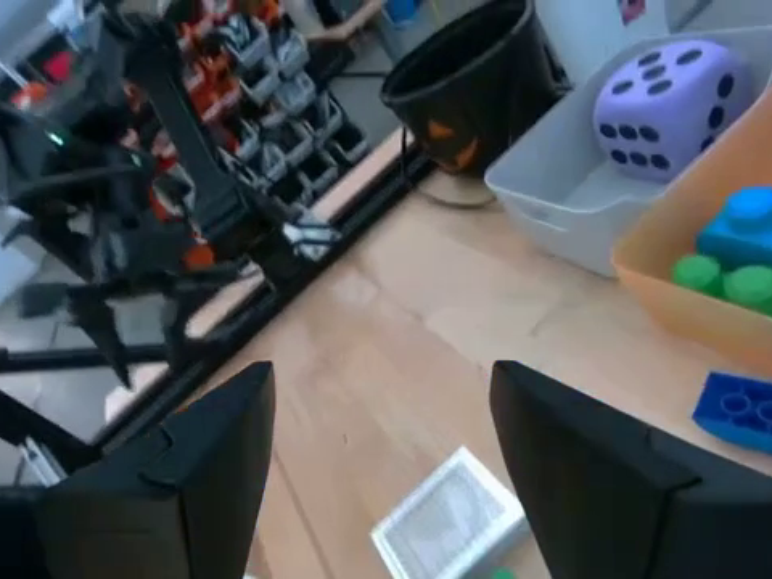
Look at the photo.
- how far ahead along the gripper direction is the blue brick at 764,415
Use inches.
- Approx. 5.2 in.
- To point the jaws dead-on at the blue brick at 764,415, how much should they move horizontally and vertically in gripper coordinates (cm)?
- Go 21.5 cm right and 9.9 cm down.
